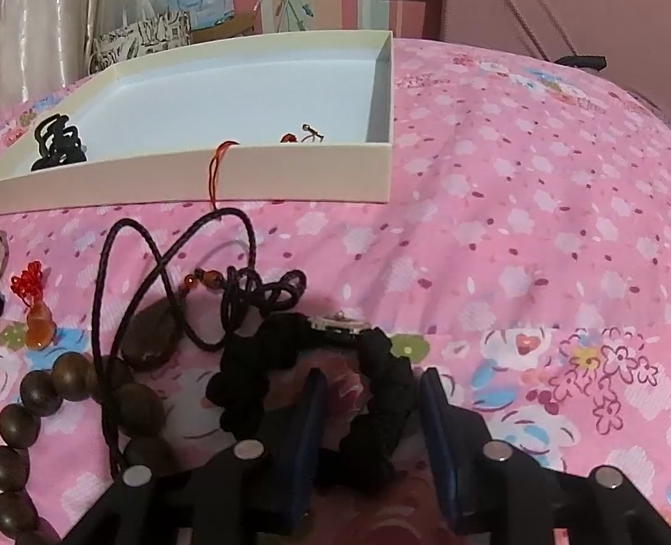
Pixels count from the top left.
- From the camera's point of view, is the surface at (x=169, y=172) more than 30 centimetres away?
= nope
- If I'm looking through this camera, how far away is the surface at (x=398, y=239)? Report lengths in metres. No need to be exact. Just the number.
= 0.17
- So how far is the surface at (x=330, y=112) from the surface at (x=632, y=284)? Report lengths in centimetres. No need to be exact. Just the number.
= 22
